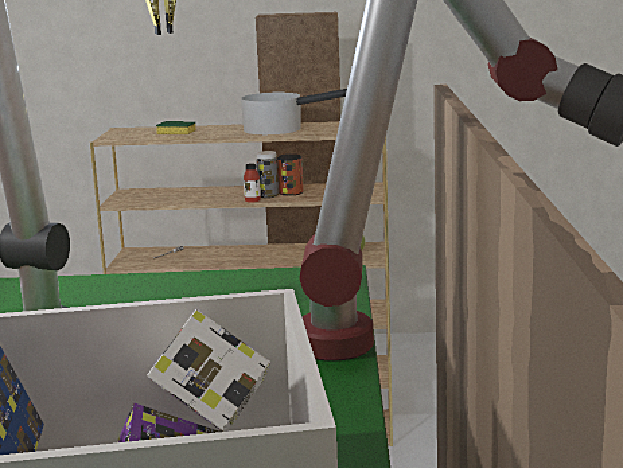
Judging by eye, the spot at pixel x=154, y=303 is 962 mm from the camera.
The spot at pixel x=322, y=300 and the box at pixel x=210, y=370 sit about 430 mm from each other.
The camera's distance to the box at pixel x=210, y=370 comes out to 783 mm.
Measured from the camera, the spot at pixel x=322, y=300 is 1202 mm away.
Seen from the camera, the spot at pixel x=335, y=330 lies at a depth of 1226 mm.
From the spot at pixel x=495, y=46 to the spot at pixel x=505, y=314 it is 402 mm.
